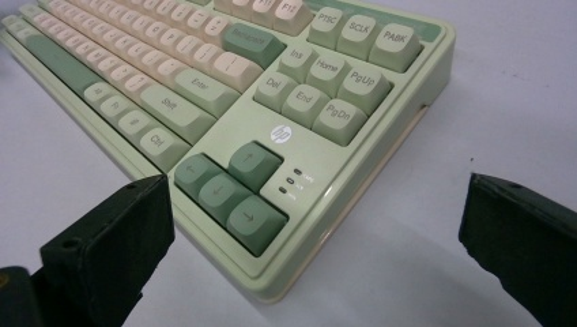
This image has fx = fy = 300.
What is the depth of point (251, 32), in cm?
16.7
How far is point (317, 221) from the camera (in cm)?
11.5
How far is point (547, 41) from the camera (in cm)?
16.7
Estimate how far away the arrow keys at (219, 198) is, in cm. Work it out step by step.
Actual span ≈ 1.6 cm
Edge pixels: (207, 212), (235, 181)
Apparent span = √((235 − 207)² + (212 − 181)²) = 42 px
Depth = focal length × actual span / apparent span = 300 × 1.6 / 42 = 11.4 cm
